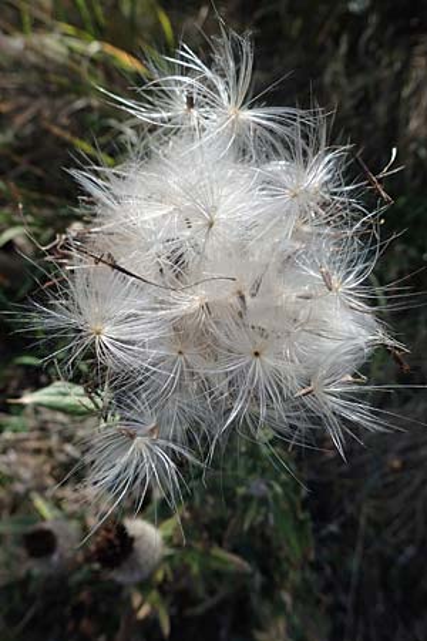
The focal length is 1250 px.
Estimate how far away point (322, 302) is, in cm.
26.9
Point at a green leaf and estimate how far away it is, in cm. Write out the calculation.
Pixel: (61, 399)
Endpoints: (10, 400), (96, 403)
Apparent span = √((96 - 10)² + (403 - 400)²) = 86 px
Physical span ≈ 2.0 cm
Distance = focal length · physical span / apparent span = 1250 · 2.0 / 86 = 29.1 cm
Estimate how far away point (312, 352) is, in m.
0.268
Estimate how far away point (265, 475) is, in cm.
33.2
